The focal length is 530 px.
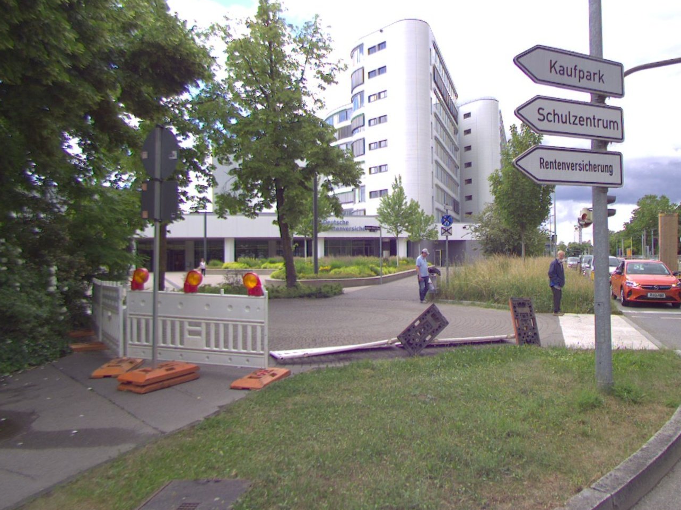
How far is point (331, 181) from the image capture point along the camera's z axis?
1961 centimetres

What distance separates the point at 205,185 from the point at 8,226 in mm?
11495

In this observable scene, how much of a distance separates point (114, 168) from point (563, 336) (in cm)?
1615

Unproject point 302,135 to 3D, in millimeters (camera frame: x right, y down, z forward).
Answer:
(-1339, -4221, 19515)

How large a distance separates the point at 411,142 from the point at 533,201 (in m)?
47.6

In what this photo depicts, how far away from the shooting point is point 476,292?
17125 mm

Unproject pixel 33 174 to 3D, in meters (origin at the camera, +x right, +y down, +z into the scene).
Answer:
(-6.45, -1.65, 11.93)

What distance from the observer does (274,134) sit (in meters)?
20.0

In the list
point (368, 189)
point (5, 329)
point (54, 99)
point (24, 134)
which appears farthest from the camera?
point (368, 189)

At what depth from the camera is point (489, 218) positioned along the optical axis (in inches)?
1643

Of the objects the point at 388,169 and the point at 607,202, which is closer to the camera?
the point at 607,202

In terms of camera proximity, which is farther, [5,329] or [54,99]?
[5,329]

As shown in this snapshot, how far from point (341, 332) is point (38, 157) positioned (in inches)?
269

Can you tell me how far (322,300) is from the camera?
1838cm

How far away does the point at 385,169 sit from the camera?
71000 mm

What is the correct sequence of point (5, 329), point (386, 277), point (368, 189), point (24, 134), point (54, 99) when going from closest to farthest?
1. point (54, 99)
2. point (5, 329)
3. point (24, 134)
4. point (386, 277)
5. point (368, 189)

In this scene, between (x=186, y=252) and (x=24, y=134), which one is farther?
(x=186, y=252)

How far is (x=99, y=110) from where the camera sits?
9.73m

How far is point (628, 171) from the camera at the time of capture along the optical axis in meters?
5.09

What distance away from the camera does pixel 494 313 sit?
44.2ft

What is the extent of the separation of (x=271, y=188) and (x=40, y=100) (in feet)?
51.2

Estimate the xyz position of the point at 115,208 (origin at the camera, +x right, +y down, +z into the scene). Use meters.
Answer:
(-8.25, -1.67, 20.54)

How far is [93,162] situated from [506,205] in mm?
17256
